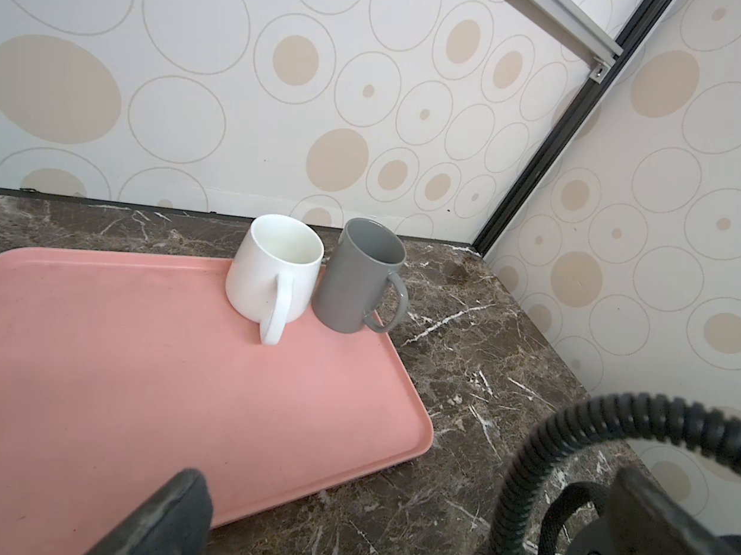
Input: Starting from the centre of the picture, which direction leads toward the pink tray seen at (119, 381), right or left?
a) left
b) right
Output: a
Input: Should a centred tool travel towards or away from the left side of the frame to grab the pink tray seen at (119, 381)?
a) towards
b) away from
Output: a
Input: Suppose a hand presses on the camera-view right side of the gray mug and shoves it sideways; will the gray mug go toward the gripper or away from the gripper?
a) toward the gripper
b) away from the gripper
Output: b
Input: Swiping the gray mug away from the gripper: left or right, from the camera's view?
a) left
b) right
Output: a
